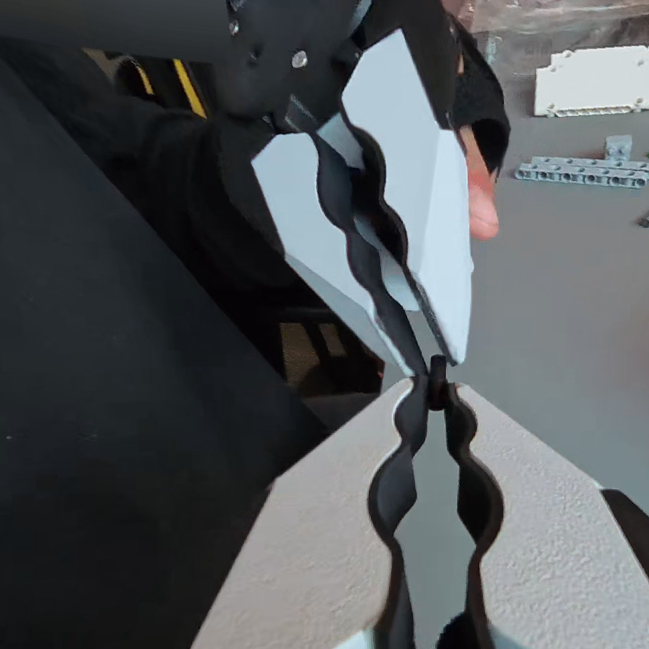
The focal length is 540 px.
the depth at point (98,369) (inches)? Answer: The camera is 10.8 in from point (98,369).
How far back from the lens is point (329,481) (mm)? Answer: Approximately 96 mm.
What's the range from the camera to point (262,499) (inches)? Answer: It's about 3.7 in away.
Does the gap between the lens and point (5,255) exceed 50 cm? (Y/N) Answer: N
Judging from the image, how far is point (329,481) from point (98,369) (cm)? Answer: I get 20.5 cm.
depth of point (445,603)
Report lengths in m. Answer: Around 0.190 m.
